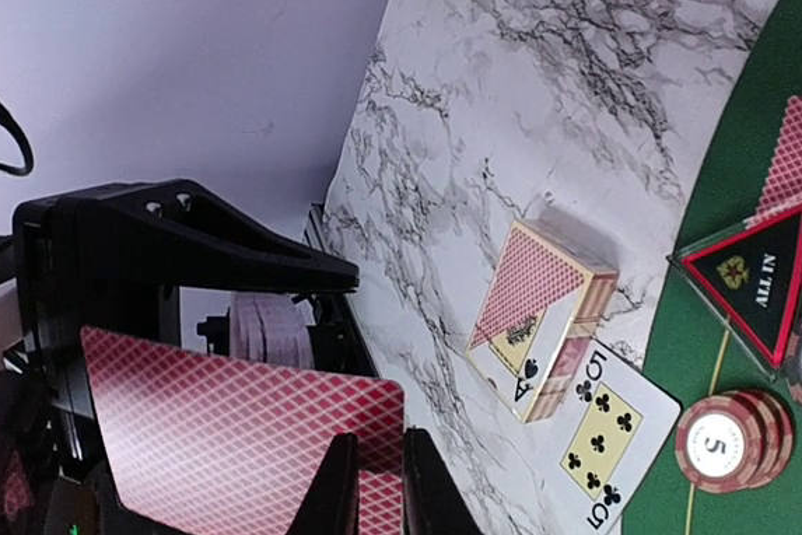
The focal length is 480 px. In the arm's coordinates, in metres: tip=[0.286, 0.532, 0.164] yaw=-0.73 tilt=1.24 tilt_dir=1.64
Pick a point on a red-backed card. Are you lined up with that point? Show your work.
Red-backed card: pixel (217, 441)
Spot straight below the gripper: (381, 452)
Gap right in the image ≈ -0.023 m
Gap up in the image ≈ -0.001 m
Image right, in the arm's axes = (cos(yaw), sin(yaw)) = (cos(-0.73), sin(-0.73)) = (0.745, -0.667)
Image up, in the arm's axes = (-sin(yaw), cos(yaw)) = (0.667, 0.745)
Move = gap right · image right + gap up · image up = -0.023 · (0.745, -0.667) + (-0.001) · (0.667, 0.745) = (-0.018, 0.015) m
Goal = tip + move = (0.286, 0.532) + (-0.018, 0.015) = (0.268, 0.547) m
Distance to move = √((-0.018)² + 0.015²) = 0.023 m
Lined up (within 0.02 m)? 0.023 ≥ 0.02, so no
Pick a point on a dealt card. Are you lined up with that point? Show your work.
Dealt card: pixel (616, 418)
Spot straight below the gripper: (381, 452)
Gap right in the image ≈ -0.051 m, ignoring height (the point only appears right of the landing spot because of the viewpoint)
Gap up in the image ≈ -0.021 m, ignoring height (the point only appears above the landing spot because of the viewpoint)
Image right, in the arm's axes = (cos(yaw), sin(yaw)) = (cos(-0.73), sin(-0.73)) = (0.745, -0.667)
Image up, in the arm's axes = (-sin(yaw), cos(yaw)) = (0.667, 0.745)
Move = gap right · image right + gap up · image up = -0.051 · (0.745, -0.667) + (-0.021) · (0.667, 0.745) = (-0.052, 0.018) m
Goal = tip + move = (0.286, 0.532) + (-0.052, 0.018) = (0.234, 0.550) m
Distance to move = √((-0.052)² + 0.018²) = 0.055 m
Lined up (within 0.02 m)? 0.055 ≥ 0.02, so no
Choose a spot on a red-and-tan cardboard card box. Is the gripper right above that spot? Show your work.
Red-and-tan cardboard card box: pixel (550, 289)
Spot straight below the gripper: (381, 452)
Gap right in the image ≈ -0.073 m, ignoring height (the point only appears right of the landing spot because of the viewpoint)
Gap up in the image ≈ 0.044 m
Image right, in the arm's axes = (cos(yaw), sin(yaw)) = (cos(-0.73), sin(-0.73)) = (0.745, -0.667)
Image up, in the arm's axes = (-sin(yaw), cos(yaw)) = (0.667, 0.745)
Move = gap right · image right + gap up · image up = -0.073 · (0.745, -0.667) + 0.044 · (0.667, 0.745) = (-0.025, 0.081) m
Goal = tip + move = (0.286, 0.532) + (-0.025, 0.081) = (0.261, 0.613) m
Distance to move = √((-0.025)² + 0.081²) = 0.085 m
Lined up (within 0.02 m)? 0.085 ≥ 0.02, so no
